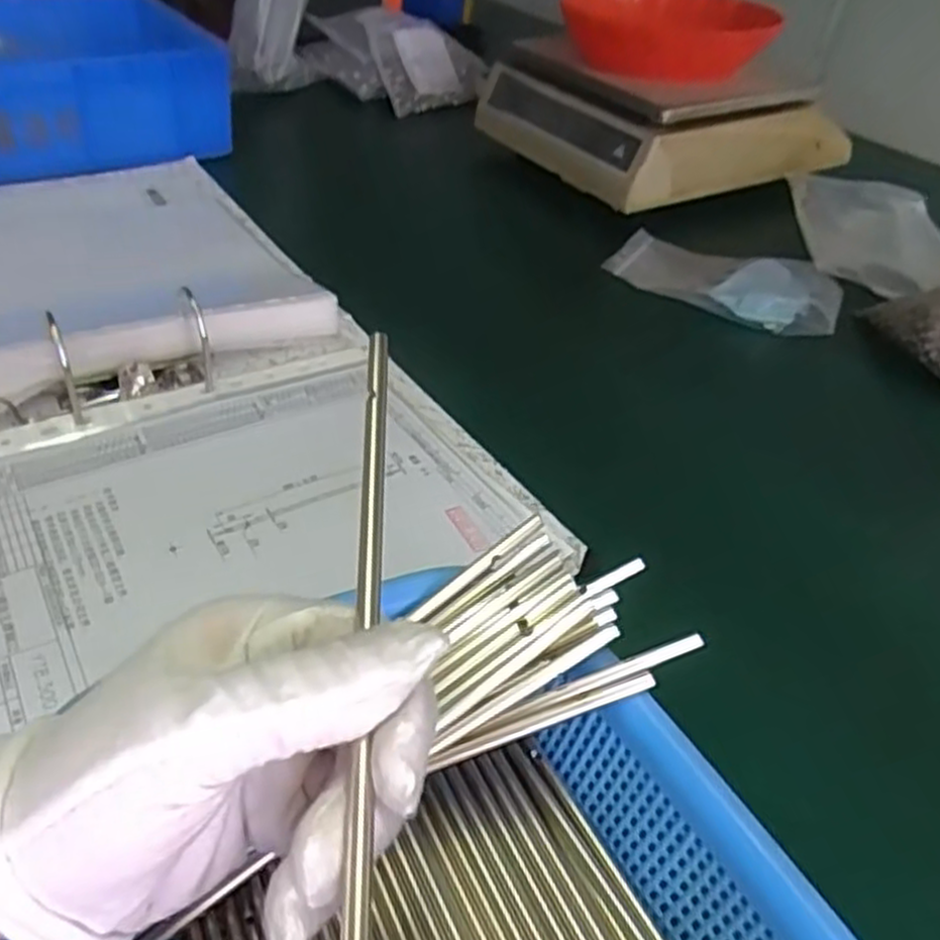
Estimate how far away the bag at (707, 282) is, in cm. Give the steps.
Endpoints: (602, 264), (840, 311)
Physical size ~ 20.4 cm
Size in pixels = sqrt((840 - 602)**2 + (311 - 264)**2) = 243 px
Focal length ~ 770 px
Depth = focal length * physical size / size in pixels = 770 * 20.4 / 243 = 64.6 cm
